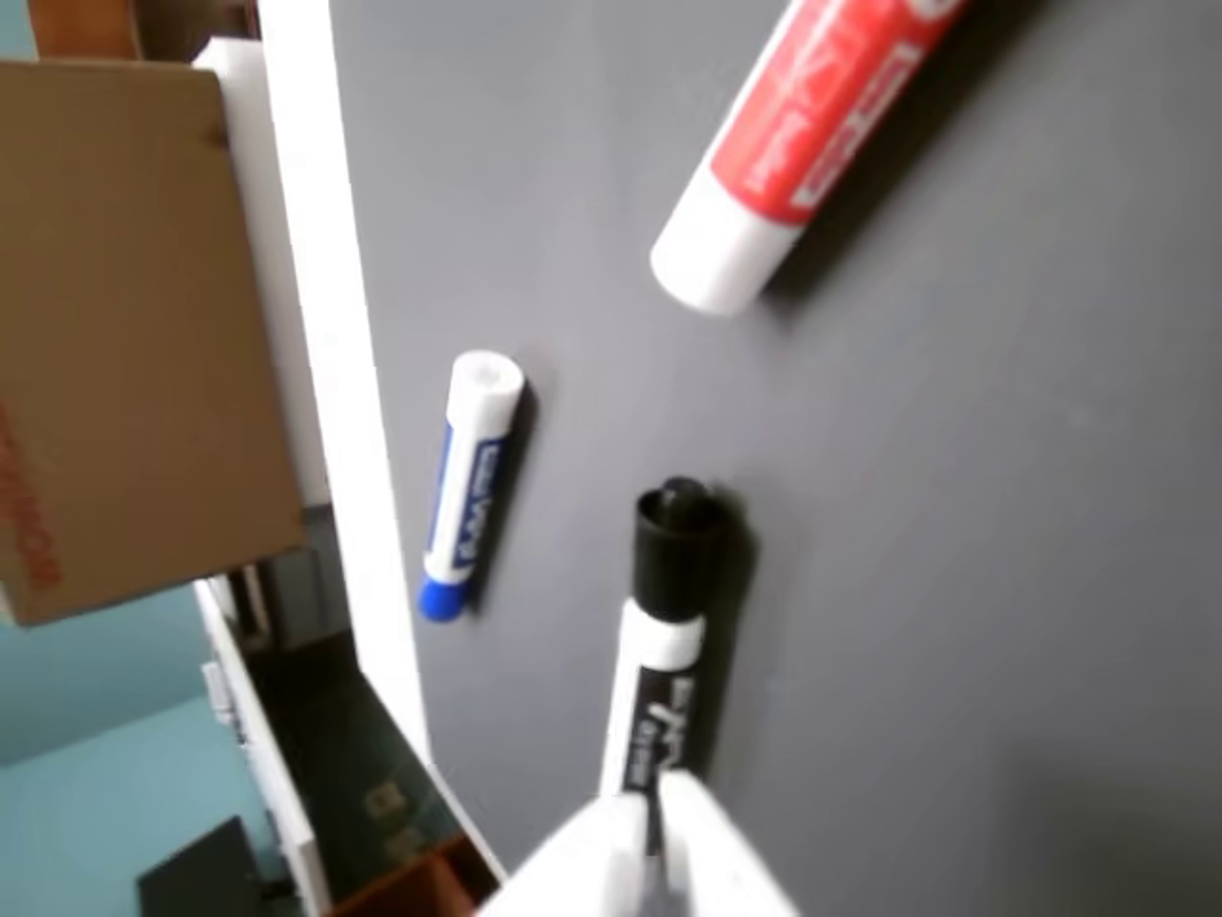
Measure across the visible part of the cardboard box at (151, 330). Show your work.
True size: about 44.5 cm
Opposite edges: (151, 63), (151, 593)
Size in the image = 593 - 63 = 530 px
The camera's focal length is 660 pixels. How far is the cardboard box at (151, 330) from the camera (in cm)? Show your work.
Depth = focal length * true size / size in the image = 660 * 44.5 / 530 = 55.4 cm
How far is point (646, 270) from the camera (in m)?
0.15
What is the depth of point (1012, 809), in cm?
10.8
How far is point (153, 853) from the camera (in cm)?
270.5
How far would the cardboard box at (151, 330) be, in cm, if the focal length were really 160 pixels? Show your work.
Depth = focal length * true size / size in the image = 160 * 44.5 / 530 = 13.4 cm
